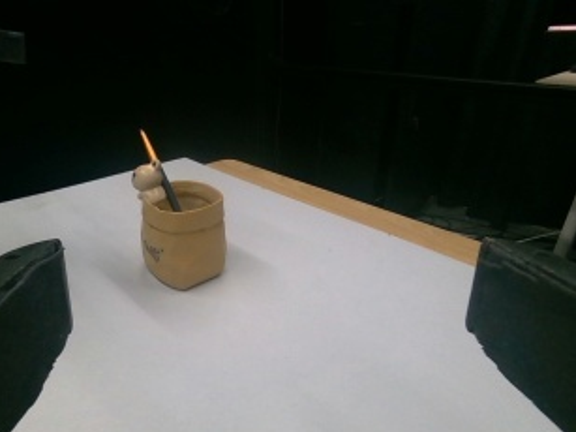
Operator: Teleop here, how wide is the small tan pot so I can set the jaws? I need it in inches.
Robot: ~2.9 inches
